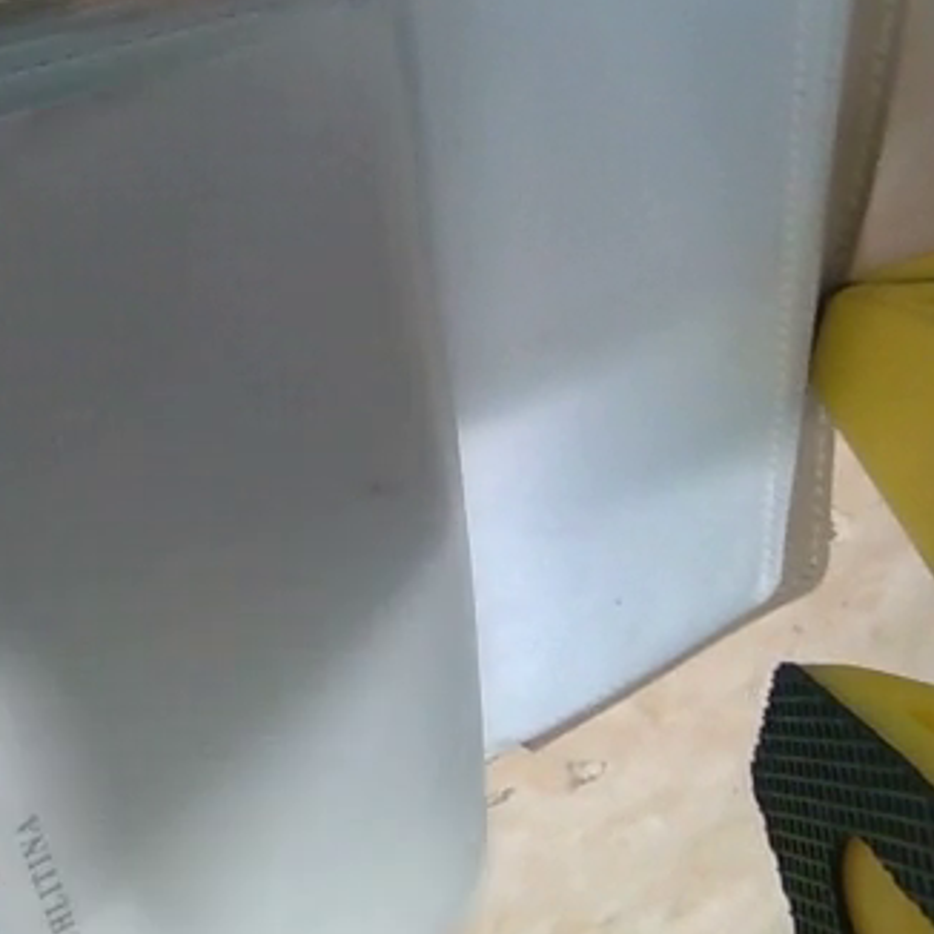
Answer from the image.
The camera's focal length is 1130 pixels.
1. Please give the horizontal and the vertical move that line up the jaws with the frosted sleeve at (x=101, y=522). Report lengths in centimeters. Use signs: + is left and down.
(1.9, -1.3)
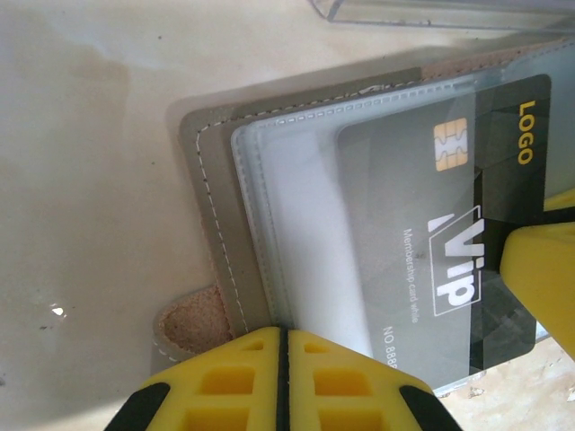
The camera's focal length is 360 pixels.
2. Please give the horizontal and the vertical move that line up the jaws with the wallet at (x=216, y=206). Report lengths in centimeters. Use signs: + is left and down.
(1.6, -3.9)
